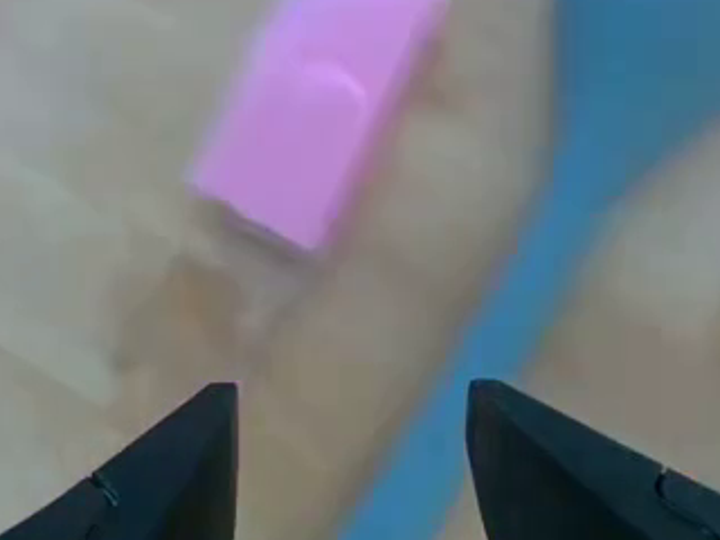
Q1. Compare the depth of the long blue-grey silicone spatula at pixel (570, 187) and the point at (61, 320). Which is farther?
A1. The point at (61, 320).

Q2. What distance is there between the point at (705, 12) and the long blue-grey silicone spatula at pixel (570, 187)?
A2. 3.7 cm.

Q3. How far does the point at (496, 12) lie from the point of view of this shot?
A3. 14.6 cm.

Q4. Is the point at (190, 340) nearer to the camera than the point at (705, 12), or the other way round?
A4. The point at (705, 12).

